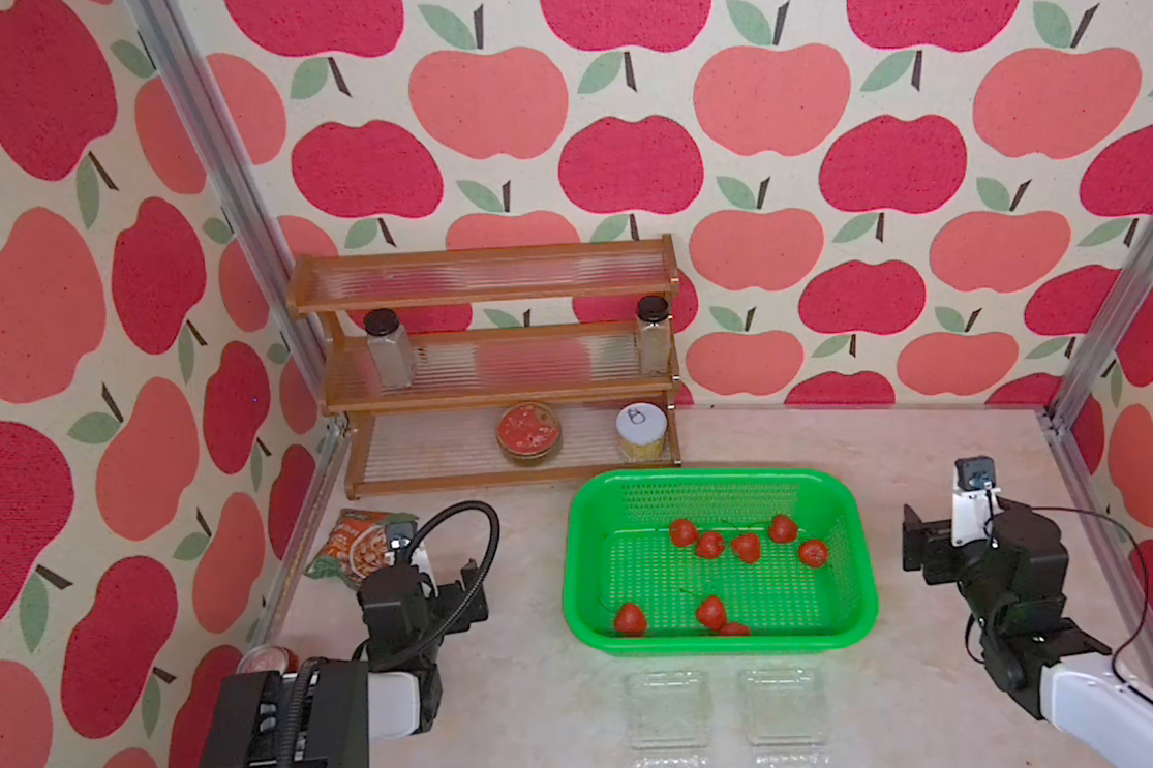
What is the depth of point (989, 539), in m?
0.696
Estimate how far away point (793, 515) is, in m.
1.057
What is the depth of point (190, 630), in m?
0.886
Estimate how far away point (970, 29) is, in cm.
85.6
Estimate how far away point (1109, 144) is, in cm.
94.0
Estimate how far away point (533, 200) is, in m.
0.998
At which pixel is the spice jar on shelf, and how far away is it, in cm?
(654, 324), 100.2 cm
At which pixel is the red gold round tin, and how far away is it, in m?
(528, 433), 1.138 m
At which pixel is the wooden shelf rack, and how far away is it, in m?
(448, 368), 1.168 m
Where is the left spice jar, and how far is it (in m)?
(385, 330), 0.983 m
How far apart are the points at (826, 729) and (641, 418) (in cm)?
50.4
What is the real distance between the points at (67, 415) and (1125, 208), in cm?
123.9
